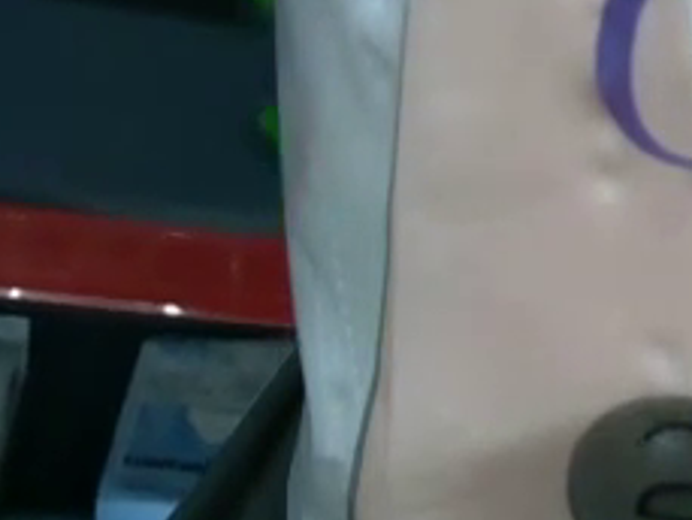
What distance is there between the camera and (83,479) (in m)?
0.803

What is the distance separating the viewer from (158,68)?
0.502 meters

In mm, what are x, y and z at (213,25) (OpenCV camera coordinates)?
(-59, -112, 531)

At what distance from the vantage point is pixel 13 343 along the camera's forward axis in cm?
83.6

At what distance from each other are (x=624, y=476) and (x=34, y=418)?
2.645 feet

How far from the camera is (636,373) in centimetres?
6.4

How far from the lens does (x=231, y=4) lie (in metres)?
0.543

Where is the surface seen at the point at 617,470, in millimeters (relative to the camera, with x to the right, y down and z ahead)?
(18, 14, 66)

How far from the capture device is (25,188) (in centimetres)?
43.4

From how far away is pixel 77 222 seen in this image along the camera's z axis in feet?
1.417

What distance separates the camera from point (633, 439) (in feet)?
0.213

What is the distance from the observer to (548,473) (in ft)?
0.224

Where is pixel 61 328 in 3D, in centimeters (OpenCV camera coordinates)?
(-21.3, 5.6, 86.0)
